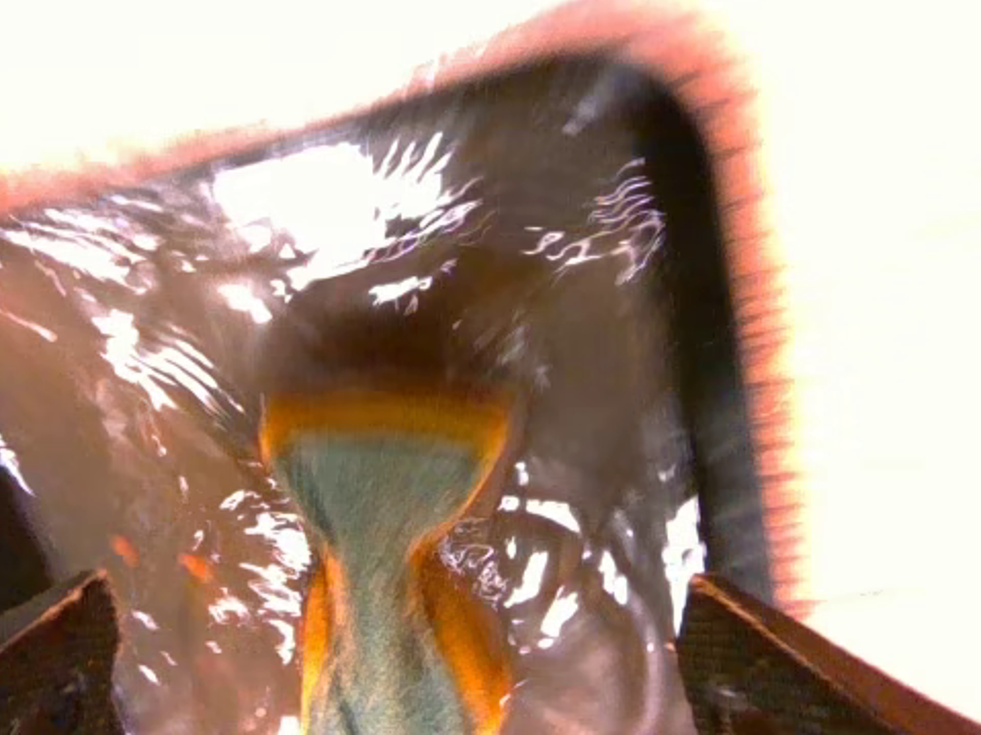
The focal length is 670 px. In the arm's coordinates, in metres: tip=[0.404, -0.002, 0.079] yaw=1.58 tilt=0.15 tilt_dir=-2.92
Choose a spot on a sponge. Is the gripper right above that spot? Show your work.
Sponge: pixel (384, 490)
Spot straight below the gripper: (403, 469)
Offset right in the picture ≈ -0.004 m
Offset up in the picture ≈ -0.004 m
Picture right, in the arm's axes = (cos(yaw), sin(yaw)) = (cos(1.58), sin(1.58)) = (-0.009, 1.000)
Picture up, in the arm's axes = (-sin(yaw), cos(yaw)) = (-1.000, -0.009)
Move = offset right * picture right + offset up * picture up = -0.004 * (-0.009, 1.000) + (-0.004) * (-1.000, -0.009) = (0.004, -0.004) m
New position = tip + move = (0.404, -0.002) + (0.004, -0.004) = (0.408, -0.006) m
Length of the move = sqrt(0.004^2 + (-0.004)^2) = 0.006 m
Lined up (within 0.02 m)? 0.006 < 0.02, so yes
